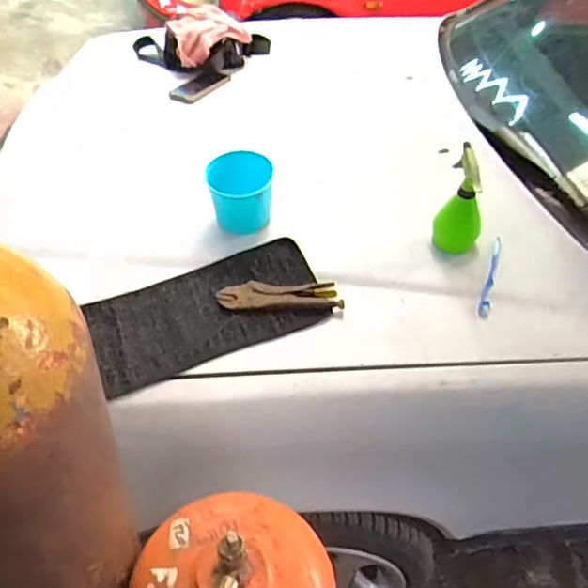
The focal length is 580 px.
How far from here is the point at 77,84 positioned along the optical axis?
148.3cm

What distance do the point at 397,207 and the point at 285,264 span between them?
225 mm

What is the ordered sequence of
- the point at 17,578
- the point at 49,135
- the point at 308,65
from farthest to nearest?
the point at 308,65, the point at 49,135, the point at 17,578

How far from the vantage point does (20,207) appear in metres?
1.156

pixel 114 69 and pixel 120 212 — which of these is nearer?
pixel 120 212

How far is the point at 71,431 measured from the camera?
0.448 m

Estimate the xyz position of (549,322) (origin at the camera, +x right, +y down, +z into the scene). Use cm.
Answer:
(42.3, 4.8, 95.8)

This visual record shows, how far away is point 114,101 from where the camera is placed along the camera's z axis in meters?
1.392

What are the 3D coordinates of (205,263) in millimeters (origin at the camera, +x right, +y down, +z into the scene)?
(-157, -54, 1024)

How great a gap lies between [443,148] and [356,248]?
1.023 feet

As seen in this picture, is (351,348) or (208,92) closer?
(351,348)

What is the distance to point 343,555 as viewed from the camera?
41.44 inches

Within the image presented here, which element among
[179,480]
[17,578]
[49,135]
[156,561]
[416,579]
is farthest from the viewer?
[49,135]

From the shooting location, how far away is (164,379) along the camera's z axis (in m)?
0.913

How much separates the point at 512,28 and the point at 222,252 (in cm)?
109.5

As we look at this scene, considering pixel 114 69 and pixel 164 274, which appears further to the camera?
pixel 114 69

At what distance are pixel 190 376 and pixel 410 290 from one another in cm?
40.7

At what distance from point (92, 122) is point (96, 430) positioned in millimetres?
1014

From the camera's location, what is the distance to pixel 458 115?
1193 mm

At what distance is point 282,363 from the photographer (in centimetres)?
90.9

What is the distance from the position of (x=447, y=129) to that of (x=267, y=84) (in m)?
0.443

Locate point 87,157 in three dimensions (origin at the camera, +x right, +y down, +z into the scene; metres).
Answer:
(-0.441, -0.292, 1.235)

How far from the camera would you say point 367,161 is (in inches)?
41.78
